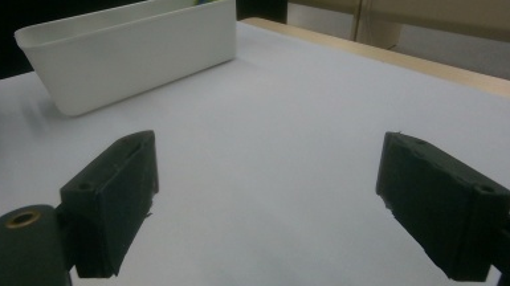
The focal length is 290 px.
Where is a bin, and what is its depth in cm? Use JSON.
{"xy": [133, 50], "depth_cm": 35.2}
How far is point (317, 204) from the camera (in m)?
0.225
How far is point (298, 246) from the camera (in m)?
0.198
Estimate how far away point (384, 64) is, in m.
0.413
